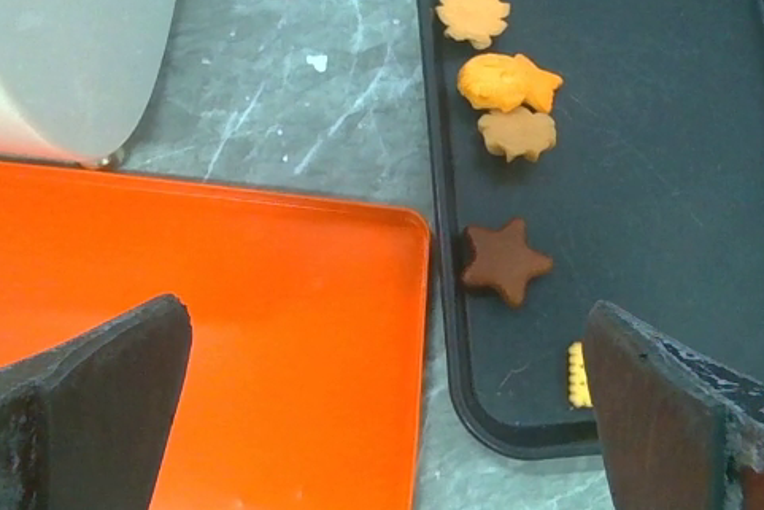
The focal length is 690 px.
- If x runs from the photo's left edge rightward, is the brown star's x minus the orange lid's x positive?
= yes
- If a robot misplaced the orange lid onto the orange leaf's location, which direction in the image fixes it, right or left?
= left
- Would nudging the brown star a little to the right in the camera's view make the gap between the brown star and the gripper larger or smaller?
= larger
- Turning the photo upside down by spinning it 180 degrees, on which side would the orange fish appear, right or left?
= left
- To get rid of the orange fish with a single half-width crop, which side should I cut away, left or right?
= right
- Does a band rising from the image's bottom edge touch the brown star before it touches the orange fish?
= yes
